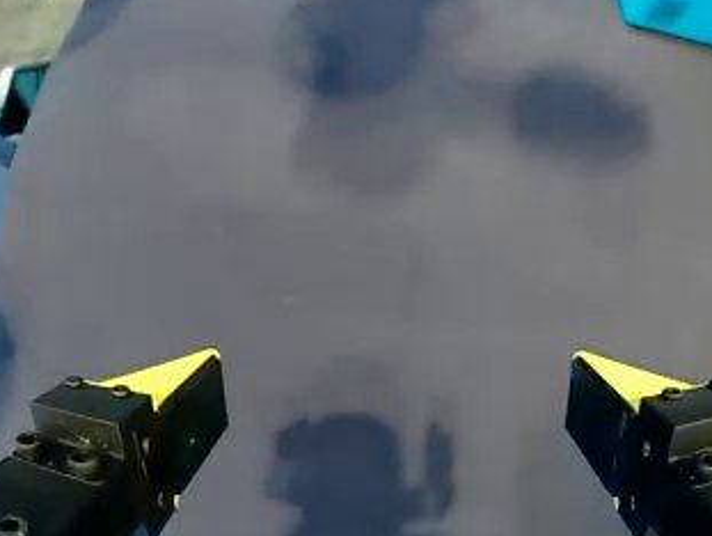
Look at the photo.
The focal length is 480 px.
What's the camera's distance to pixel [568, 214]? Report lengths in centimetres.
37.9 cm
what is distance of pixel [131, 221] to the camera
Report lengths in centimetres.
38.4 cm
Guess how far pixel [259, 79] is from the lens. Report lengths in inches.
16.4 in
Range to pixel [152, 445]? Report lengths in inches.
3.3 in
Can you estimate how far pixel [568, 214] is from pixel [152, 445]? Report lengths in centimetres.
37.6 cm
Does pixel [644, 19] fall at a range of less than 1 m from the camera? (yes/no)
Yes
